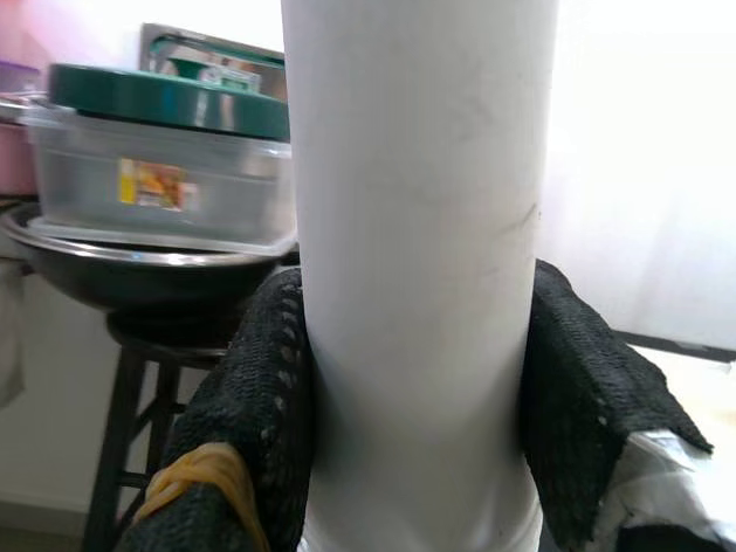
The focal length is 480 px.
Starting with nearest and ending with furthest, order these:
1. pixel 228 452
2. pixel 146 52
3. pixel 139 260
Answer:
pixel 228 452 → pixel 139 260 → pixel 146 52

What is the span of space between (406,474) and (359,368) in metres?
0.019

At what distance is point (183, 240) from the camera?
24.62 inches

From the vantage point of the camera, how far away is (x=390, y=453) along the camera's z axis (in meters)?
0.069

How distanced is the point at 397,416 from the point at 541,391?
0.068 feet

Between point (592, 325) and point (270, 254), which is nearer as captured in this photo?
point (592, 325)

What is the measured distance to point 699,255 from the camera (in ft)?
2.968

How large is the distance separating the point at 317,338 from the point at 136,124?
1.966 feet

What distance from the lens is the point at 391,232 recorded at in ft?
0.188

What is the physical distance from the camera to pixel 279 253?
0.658 metres

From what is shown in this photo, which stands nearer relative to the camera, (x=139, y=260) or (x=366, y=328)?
(x=366, y=328)

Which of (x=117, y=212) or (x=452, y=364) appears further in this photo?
(x=117, y=212)

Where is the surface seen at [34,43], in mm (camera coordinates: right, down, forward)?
(-573, -399, 803)

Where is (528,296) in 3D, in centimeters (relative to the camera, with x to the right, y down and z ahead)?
(2.2, 0.3, 6.6)

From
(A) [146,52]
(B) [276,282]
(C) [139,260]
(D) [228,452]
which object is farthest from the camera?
(A) [146,52]

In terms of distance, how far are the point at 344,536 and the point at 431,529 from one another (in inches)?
0.57

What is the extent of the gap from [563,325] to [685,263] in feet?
3.362

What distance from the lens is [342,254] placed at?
61 millimetres

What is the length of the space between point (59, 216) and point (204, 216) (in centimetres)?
19.8

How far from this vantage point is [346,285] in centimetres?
6.2

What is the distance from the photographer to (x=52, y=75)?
57.4cm

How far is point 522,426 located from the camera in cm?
7.4

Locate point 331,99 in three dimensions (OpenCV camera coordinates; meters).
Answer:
(-0.004, -0.021, 0.057)
